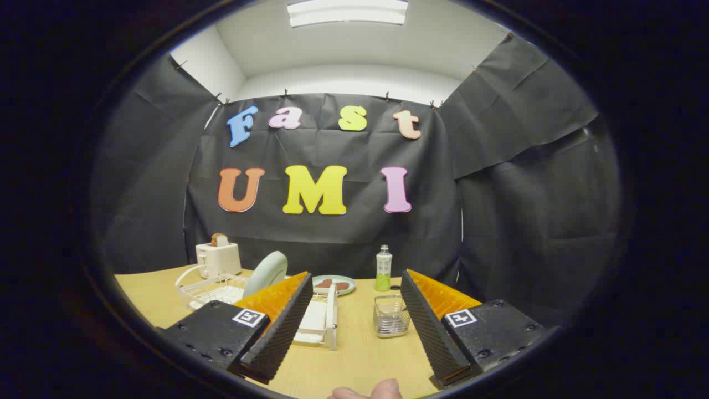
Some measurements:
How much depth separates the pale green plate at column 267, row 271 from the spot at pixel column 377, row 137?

32.2 inches

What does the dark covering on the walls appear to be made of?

Black fabric or sheeting.

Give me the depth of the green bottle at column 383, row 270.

25.6 inches

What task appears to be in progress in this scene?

A gripper appears to be handling dishes at a rack on a table.

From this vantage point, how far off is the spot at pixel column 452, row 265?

38.3 inches

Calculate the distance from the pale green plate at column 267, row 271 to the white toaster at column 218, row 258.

16.9 inches

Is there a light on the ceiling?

Yes, there is.

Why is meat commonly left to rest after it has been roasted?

Resting helps the meat retain its juices when it is carved.

